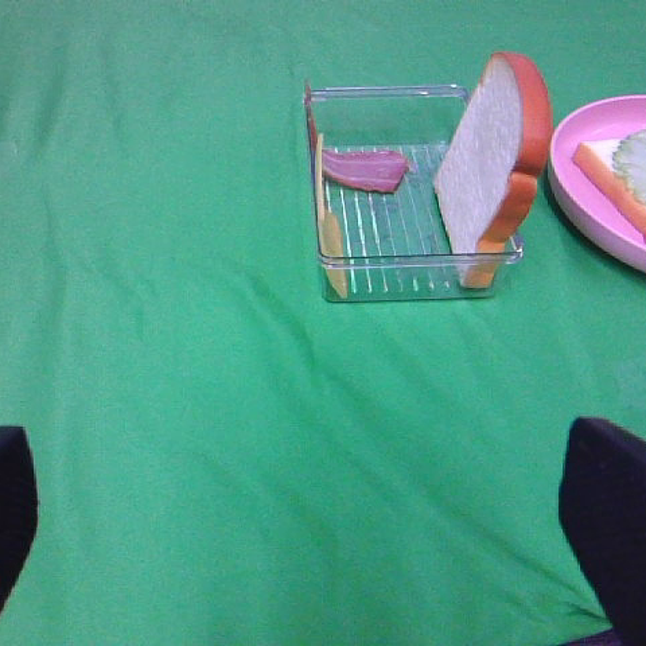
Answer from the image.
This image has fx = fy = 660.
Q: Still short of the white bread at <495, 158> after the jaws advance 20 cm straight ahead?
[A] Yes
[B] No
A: A
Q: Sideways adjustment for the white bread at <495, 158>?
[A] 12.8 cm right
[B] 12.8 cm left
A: A
